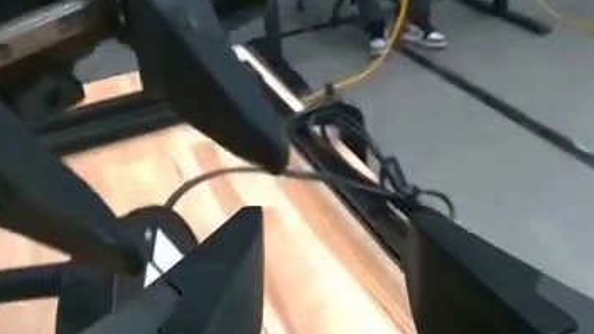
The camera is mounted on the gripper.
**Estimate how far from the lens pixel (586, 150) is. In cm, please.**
204.0

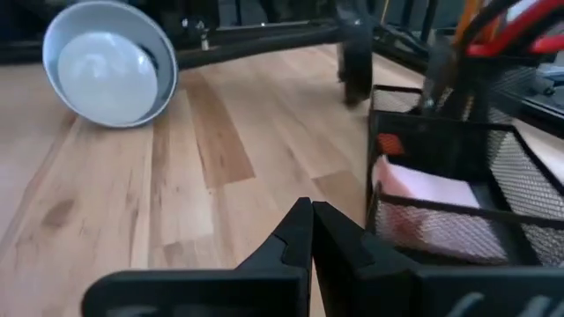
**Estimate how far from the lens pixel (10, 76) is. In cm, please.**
46.7

